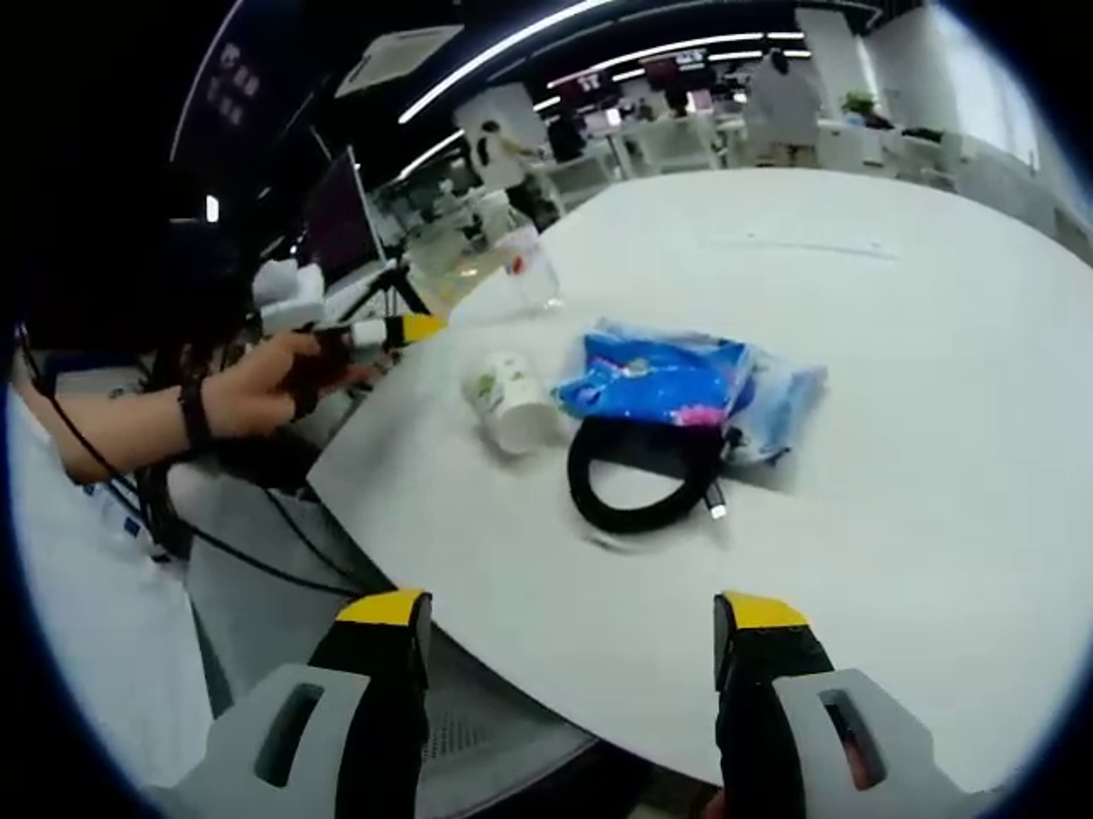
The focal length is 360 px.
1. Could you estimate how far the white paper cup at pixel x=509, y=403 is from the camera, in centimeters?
About 27.9 centimeters
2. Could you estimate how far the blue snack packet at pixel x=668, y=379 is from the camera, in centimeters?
About 25.1 centimeters
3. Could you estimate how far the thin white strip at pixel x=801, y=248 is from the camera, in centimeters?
About 37.5 centimeters
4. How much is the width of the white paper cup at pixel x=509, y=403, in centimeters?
About 5.7 centimeters
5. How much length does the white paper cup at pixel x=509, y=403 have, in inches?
About 3.6 inches
